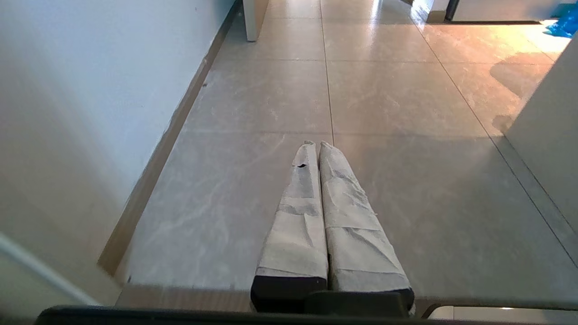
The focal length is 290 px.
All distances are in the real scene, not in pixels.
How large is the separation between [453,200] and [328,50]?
1.13 metres

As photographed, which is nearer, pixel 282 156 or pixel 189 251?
pixel 189 251

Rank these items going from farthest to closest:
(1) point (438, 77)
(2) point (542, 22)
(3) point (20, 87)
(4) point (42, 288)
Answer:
1. (2) point (542, 22)
2. (1) point (438, 77)
3. (4) point (42, 288)
4. (3) point (20, 87)

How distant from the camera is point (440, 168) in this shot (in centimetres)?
104.2

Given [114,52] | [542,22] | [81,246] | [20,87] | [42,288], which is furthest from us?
[542,22]

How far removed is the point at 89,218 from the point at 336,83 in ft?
3.83

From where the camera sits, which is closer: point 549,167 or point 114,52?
point 114,52

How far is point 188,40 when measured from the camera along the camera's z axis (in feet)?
4.23

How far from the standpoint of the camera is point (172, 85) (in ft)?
3.71

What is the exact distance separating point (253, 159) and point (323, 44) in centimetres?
103.9

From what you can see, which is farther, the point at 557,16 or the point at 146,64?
the point at 557,16

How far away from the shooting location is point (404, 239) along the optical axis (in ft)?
2.77

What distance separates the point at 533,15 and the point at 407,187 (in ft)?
6.16

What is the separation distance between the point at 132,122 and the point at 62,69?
272mm

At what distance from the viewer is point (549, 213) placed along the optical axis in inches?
35.60

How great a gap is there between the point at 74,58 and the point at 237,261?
61.7 centimetres

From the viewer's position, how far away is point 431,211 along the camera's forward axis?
36.02 inches

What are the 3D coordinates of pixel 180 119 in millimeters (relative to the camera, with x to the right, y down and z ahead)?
(-438, -195, 1192)

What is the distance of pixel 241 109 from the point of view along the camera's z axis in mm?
1291

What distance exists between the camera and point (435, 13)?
6.424 feet

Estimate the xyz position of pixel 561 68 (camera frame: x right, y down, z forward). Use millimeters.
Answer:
(861, -312, 914)

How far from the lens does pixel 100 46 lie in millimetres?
715

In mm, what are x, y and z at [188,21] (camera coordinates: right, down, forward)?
(-434, -638, 1271)
